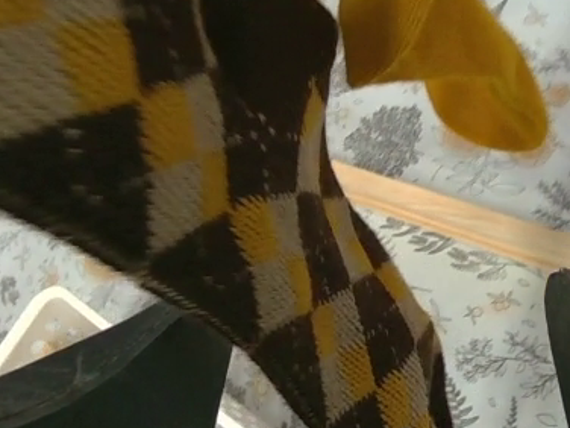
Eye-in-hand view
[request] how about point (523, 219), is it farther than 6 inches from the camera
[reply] Yes
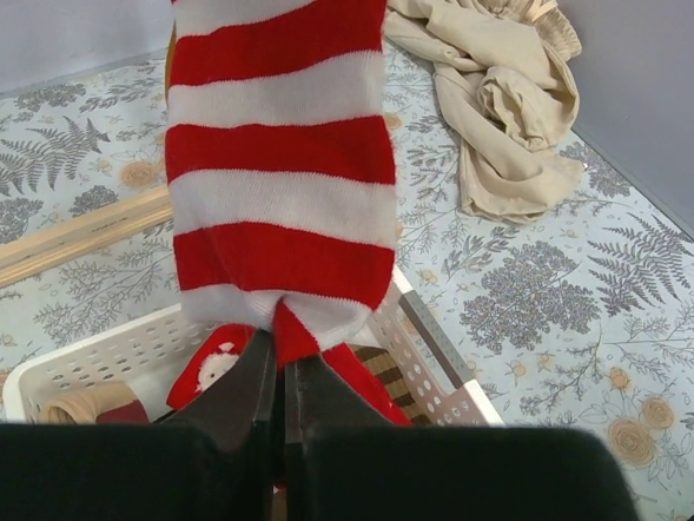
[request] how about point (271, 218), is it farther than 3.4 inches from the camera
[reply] Yes
